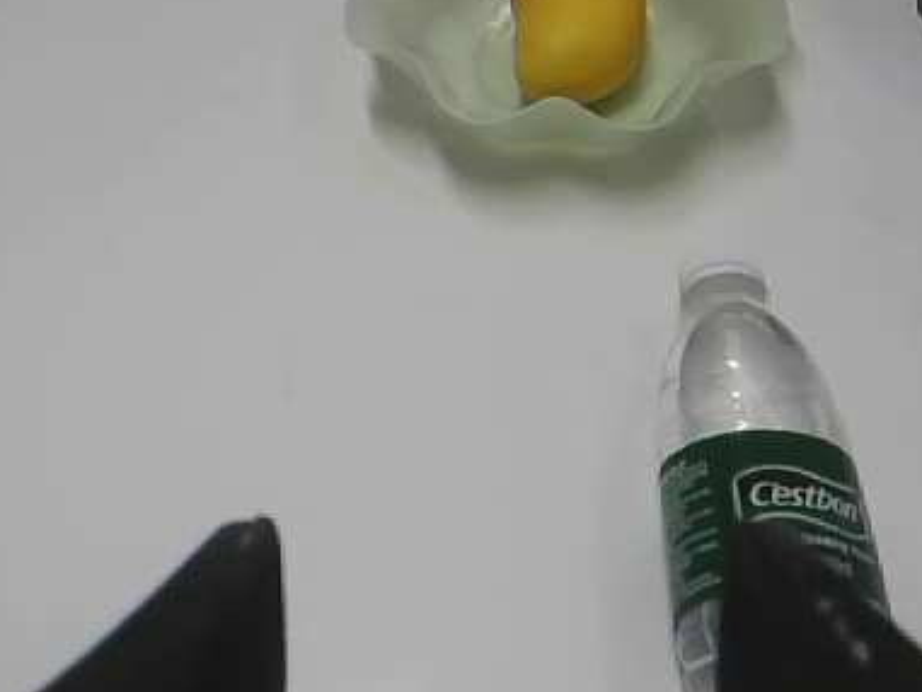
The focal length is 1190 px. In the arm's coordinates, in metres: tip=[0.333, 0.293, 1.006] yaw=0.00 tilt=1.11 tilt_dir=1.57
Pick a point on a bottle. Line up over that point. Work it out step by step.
Bottle: pixel (761, 477)
Going straight down, the gripper lands: below the picture
Gap right in the picture ≈ 0.081 m
Gap up in the picture ≈ 0.141 m
Picture right, in the arm's axes = (cos(yaw), sin(yaw)) = (cos(0.00), sin(0.00)) = (1.000, 0.000)
Picture up, in the arm's axes = (-sin(yaw), cos(yaw)) = (0.000, 1.000)
Move = gap right × picture right + gap up × picture up = 0.081 × (1.000, 0.000) + 0.141 × (0.000, 1.000) = (0.081, 0.141) m
Target = tip + move = (0.333, 0.293) + (0.081, 0.141) = (0.414, 0.434) m
Length of the move = √(0.081² + 0.141²) = 0.163 m
Lined up before moving (within 0.02 m)? 0.163 ≥ 0.02, so no
